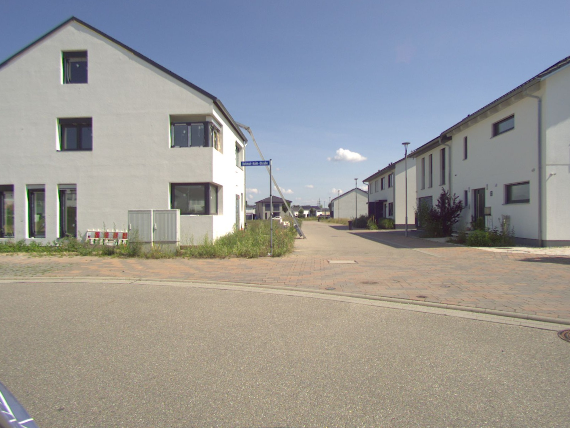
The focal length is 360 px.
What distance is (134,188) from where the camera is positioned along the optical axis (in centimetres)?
1490

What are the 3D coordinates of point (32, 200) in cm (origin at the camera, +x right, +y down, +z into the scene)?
(-1107, -57, 1538)

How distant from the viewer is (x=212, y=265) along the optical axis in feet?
30.7

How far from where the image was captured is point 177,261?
10.2m

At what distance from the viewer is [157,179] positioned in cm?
1482

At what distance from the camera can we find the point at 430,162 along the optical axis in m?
25.4

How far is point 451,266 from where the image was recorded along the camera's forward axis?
895 centimetres

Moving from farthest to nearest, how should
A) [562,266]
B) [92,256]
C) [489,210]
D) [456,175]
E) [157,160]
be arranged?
[456,175]
[489,210]
[157,160]
[92,256]
[562,266]

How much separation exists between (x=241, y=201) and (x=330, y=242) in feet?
21.2

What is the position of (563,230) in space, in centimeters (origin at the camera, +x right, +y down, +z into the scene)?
(1018, 60, 1320)

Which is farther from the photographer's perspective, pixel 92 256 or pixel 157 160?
pixel 157 160

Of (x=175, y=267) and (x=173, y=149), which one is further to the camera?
(x=173, y=149)

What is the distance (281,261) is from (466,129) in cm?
1507

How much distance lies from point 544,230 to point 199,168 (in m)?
13.6

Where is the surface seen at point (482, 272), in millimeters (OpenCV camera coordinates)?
(4425, 1270, 8055)

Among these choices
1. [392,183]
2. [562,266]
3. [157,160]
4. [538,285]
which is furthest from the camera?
[392,183]

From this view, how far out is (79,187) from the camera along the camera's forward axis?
49.2ft

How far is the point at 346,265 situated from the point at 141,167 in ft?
33.1

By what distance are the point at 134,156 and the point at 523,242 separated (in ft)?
54.0

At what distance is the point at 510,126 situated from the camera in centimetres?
1866

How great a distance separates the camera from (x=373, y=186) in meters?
45.0

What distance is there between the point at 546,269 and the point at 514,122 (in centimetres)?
920

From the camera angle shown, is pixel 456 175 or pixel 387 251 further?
pixel 456 175
